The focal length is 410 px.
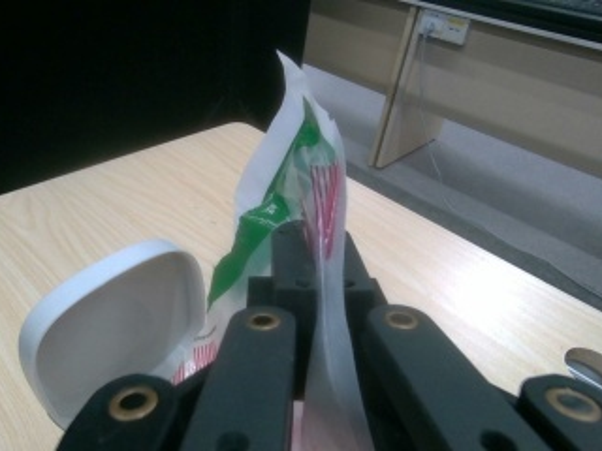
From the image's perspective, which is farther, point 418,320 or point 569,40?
point 569,40

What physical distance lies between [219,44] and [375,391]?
1039 mm

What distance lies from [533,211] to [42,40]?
192.2 centimetres

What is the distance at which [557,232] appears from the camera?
5.861ft

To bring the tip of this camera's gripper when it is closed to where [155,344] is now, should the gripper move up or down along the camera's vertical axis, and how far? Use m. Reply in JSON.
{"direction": "down", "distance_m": 0.045}

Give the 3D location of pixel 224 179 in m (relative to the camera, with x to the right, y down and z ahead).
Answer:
(-0.097, -0.058, 0.513)

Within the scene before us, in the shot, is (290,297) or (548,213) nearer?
(290,297)

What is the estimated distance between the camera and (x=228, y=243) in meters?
0.421

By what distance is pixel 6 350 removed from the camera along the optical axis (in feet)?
0.954

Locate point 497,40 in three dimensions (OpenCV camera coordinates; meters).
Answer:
(0.652, -0.619, 1.415)

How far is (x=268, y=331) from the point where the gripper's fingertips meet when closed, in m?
0.044

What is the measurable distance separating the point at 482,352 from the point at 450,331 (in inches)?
1.16

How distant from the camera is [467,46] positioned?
147.7 centimetres

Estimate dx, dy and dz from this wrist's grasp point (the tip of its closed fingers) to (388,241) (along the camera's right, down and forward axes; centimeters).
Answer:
(9.7, 0.9, 35.2)

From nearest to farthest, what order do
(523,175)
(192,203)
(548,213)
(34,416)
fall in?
(34,416) < (192,203) < (548,213) < (523,175)

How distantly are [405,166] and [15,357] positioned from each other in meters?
1.931

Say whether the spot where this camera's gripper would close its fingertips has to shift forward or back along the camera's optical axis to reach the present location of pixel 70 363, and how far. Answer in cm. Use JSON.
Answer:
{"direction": "forward", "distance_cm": 2.4}

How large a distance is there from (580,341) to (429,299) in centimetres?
13.5

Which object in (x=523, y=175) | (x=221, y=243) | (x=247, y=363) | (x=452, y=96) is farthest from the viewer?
(x=523, y=175)

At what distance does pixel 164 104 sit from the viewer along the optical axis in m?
0.898

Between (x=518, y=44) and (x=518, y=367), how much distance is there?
1.357 metres

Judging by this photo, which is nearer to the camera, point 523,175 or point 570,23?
point 570,23

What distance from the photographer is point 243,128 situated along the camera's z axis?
0.628m

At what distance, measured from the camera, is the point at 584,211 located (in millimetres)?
1937

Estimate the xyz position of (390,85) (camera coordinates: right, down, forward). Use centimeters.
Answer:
(36.0, -57.0, 169.6)

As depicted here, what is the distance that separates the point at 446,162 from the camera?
212.8 cm

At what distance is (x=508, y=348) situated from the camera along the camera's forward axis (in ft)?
1.214
